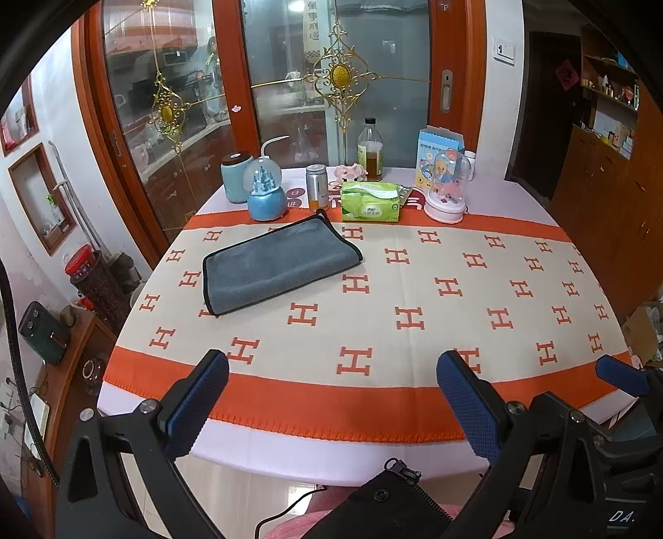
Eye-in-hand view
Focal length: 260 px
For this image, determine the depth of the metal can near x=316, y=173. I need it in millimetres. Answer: Roughly 563 millimetres
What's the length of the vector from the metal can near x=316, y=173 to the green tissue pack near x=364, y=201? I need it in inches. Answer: Roughly 5.3 inches
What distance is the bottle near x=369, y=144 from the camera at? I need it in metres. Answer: Roughly 0.657 metres
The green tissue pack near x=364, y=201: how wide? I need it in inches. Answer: Roughly 5.1 inches
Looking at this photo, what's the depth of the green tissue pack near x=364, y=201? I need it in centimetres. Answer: Roughly 54.9 centimetres
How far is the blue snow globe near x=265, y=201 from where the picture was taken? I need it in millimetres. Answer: Roughly 574 millimetres
